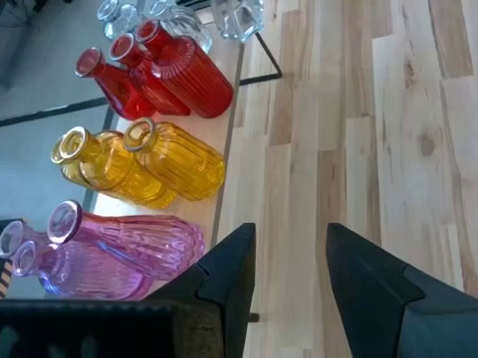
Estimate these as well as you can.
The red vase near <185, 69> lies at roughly 340 mm from the camera.
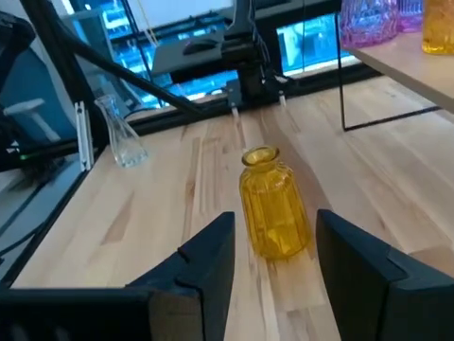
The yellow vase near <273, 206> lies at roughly 286 mm from the camera.
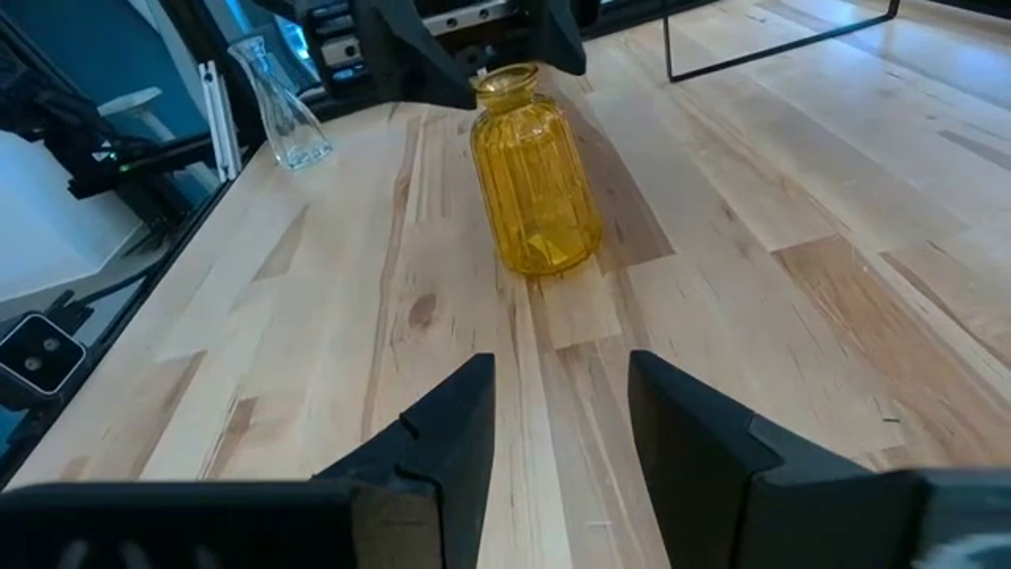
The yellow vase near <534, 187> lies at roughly 274 mm from the camera.
